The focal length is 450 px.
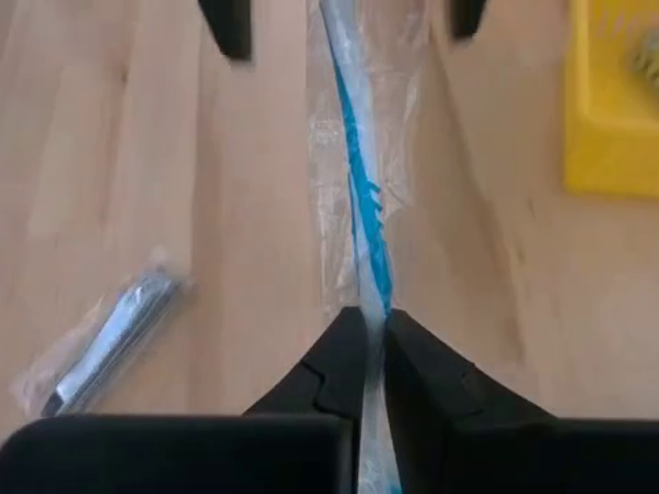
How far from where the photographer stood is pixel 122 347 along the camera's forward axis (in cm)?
19.4

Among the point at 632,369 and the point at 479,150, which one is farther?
the point at 479,150

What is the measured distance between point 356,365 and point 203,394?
0.427 feet

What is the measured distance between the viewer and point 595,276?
0.182 meters

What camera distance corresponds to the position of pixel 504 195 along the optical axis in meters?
0.203

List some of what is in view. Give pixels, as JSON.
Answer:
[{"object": "blue toothbrush", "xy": [354, 151]}]

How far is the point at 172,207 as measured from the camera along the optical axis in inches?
8.94

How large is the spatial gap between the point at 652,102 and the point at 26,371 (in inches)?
12.44

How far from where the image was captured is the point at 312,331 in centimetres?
19.0

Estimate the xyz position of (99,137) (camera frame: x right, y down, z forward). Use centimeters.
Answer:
(-13.0, -6.2, 25.4)

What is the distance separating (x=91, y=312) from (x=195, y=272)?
0.170ft

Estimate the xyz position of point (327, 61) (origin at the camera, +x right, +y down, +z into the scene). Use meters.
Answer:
(-0.001, -0.106, 0.254)

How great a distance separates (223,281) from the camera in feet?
0.673

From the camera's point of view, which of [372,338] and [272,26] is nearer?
[372,338]

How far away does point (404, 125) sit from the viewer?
0.228m

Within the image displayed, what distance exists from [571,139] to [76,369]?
226mm

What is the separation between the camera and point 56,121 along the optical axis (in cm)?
26.5
